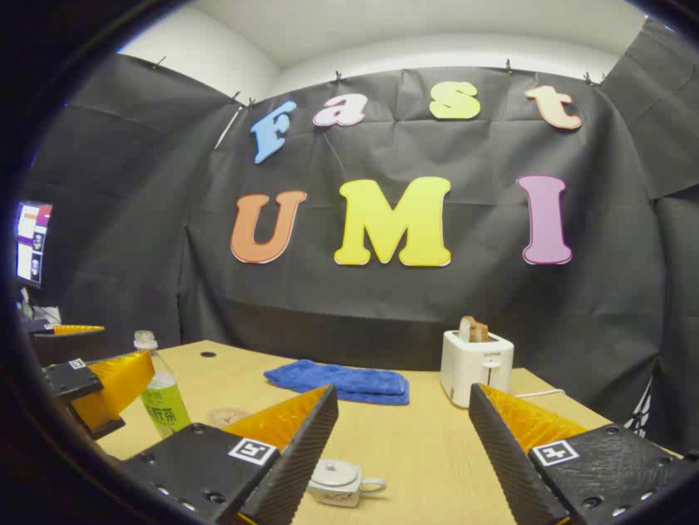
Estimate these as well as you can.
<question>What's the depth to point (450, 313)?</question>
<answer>Depth: 67.0cm.</answer>
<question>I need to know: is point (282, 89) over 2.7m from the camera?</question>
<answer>no</answer>
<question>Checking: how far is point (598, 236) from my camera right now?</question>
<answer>It's roughly 49.8cm from the lens.</answer>
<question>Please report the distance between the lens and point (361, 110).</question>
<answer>90.1cm, roughly.</answer>
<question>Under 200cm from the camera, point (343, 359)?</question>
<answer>yes</answer>
